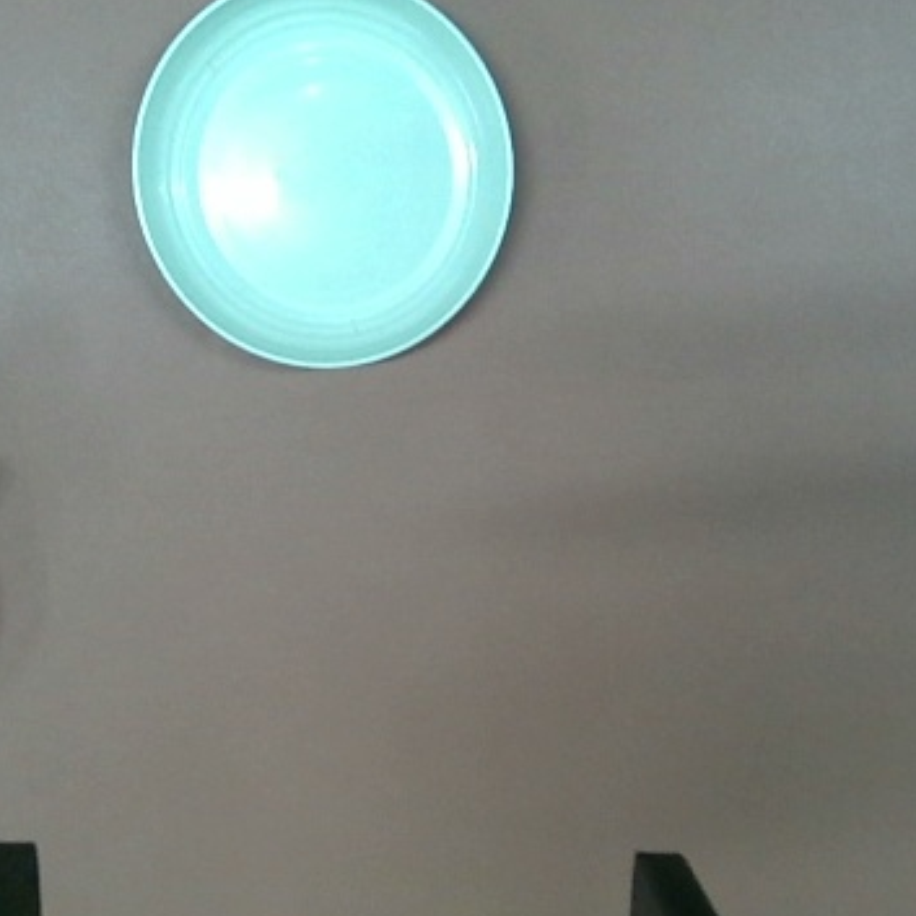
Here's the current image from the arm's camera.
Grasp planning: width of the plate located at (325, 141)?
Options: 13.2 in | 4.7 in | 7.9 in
7.9 in
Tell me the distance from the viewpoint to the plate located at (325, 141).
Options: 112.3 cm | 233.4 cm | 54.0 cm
54.0 cm
